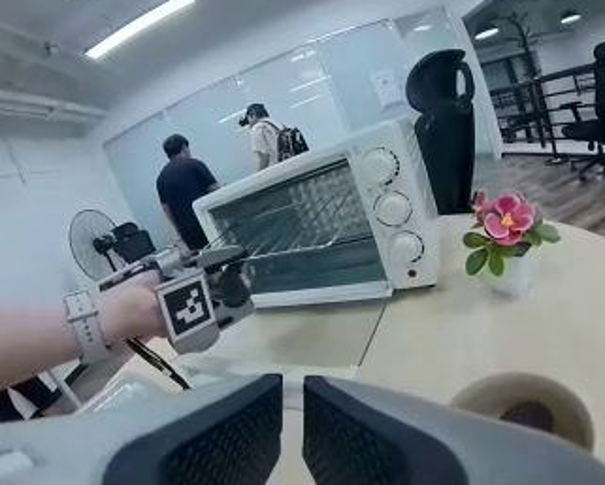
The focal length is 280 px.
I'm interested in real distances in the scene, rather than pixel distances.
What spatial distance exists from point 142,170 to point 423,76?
13.191 feet

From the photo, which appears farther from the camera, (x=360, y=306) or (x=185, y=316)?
(x=360, y=306)

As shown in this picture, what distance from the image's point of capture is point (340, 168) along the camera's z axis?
16.79 inches

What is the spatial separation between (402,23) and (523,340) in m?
4.379

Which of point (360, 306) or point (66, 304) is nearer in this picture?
point (66, 304)

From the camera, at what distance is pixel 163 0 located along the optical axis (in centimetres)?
200.6

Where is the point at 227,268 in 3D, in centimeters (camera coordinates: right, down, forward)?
(-9.2, 3.2, 33.9)

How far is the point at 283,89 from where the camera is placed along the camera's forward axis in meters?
3.445

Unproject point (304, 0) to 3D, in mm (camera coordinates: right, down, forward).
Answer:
(40, -3185, 3084)

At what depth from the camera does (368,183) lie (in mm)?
393

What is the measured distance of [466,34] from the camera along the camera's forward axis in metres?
3.173

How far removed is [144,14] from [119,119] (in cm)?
188.4

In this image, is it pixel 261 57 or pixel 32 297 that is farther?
pixel 261 57

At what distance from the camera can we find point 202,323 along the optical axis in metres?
0.261

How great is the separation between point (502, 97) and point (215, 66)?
167.50 inches

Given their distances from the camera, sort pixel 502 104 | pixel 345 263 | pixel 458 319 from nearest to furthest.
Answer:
pixel 458 319 < pixel 345 263 < pixel 502 104

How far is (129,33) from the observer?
7.070 feet

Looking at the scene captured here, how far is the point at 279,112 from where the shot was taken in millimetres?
3523

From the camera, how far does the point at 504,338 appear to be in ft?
0.942

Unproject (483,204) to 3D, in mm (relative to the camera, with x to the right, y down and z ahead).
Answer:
(230, -47, 327)

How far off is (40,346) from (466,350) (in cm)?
43.4

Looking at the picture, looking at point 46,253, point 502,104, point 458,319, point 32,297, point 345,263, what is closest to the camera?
point 458,319

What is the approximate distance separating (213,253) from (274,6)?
13.673ft
